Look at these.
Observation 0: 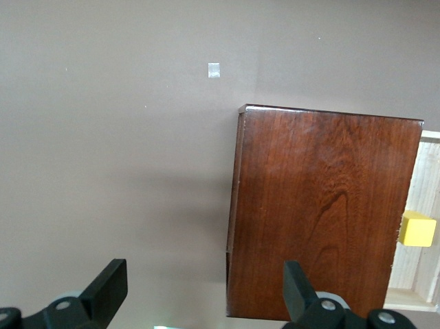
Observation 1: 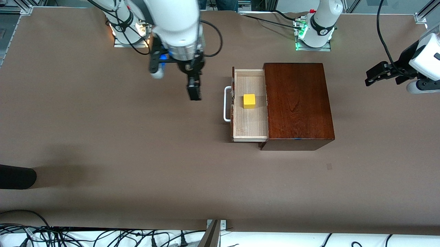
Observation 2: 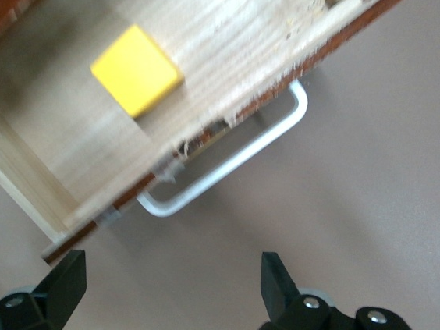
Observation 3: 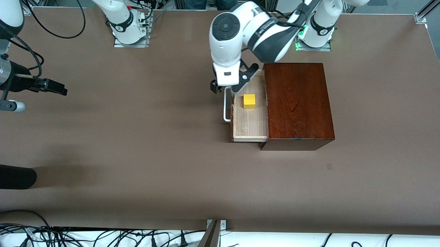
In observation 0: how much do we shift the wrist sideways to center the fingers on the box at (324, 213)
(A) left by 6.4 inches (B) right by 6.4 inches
B
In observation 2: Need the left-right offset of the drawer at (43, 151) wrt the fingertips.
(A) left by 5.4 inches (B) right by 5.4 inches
A
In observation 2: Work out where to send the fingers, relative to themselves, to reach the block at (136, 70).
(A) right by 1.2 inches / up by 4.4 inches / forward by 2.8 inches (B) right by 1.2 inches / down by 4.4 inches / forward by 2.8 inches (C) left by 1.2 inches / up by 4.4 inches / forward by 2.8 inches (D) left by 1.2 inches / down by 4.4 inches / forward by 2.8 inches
C
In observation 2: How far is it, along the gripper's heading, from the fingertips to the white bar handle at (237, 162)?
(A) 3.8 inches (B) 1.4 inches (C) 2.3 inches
A
